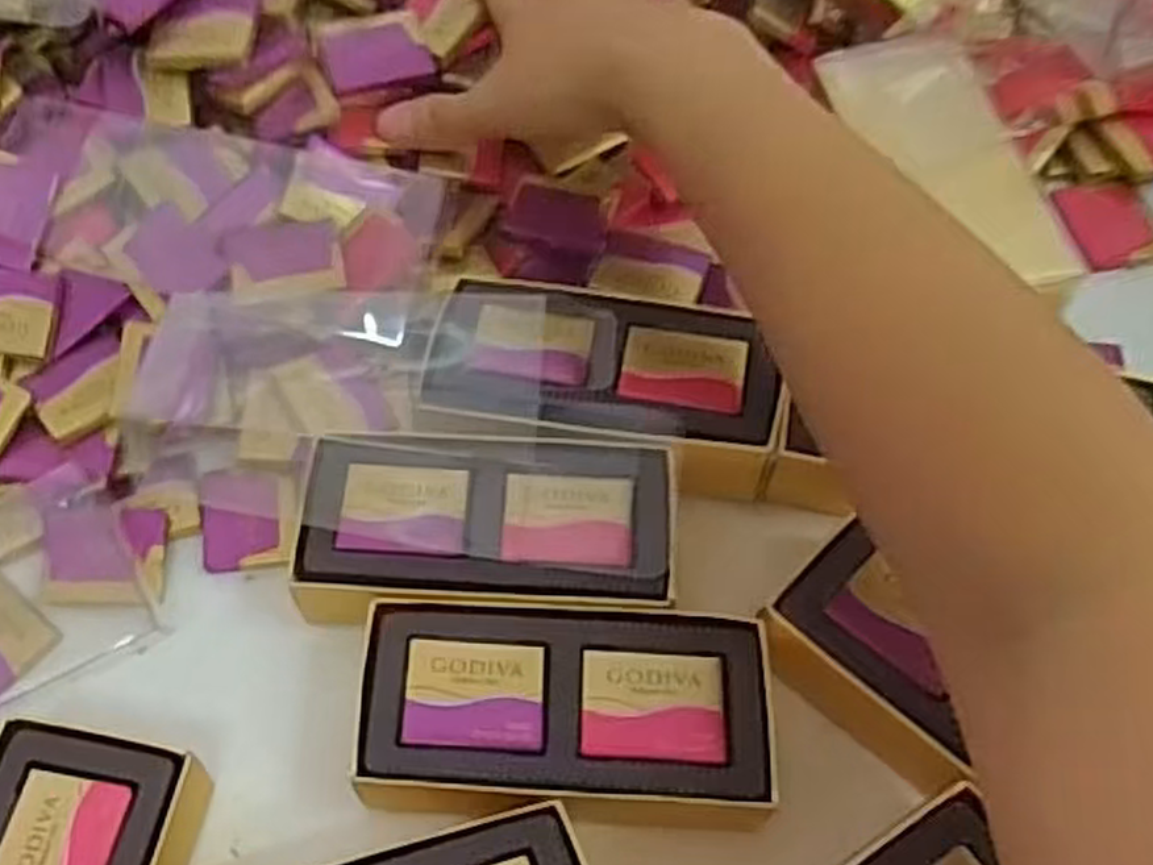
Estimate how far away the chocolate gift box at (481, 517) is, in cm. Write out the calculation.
Opposite edges: (295, 534), (675, 527)
True size ~ 12.1 cm
Apparent size = sqrt((675 - 295)**2 + (534 - 527)**2) = 380 px
Focal length ~ 1030 px
Depth = focal length * true size / apparent size = 1030 * 12.1 / 380 = 32.8 cm
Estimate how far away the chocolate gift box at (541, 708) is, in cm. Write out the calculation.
Opposite edges: (360, 702), (771, 713)
True size ~ 12.1 cm
Apparent size = sqrt((771 - 360)**2 + (713 - 702)**2) = 411 px
Depth = focal length * true size / apparent size = 1030 * 12.1 / 411 = 30.3 cm
